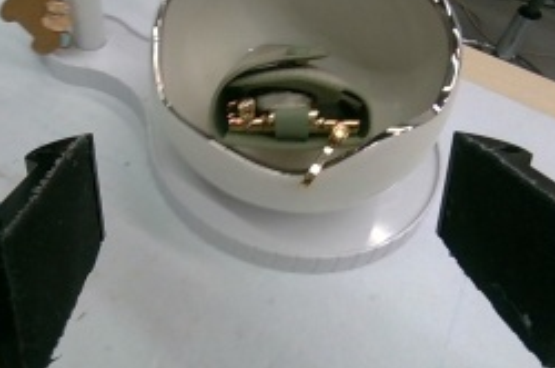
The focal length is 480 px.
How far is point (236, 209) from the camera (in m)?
0.236
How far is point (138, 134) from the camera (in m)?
0.276
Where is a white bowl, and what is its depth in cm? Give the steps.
Position in the image: (263, 178)
Edge pixels: (152, 68), (460, 68)
Span in the image = 460 - 152 = 308 px
Actual span ≈ 12.1 cm
Distance = focal length × actual span / span in the image = 480 × 12.1 / 308 = 18.9 cm
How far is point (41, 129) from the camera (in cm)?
27.0
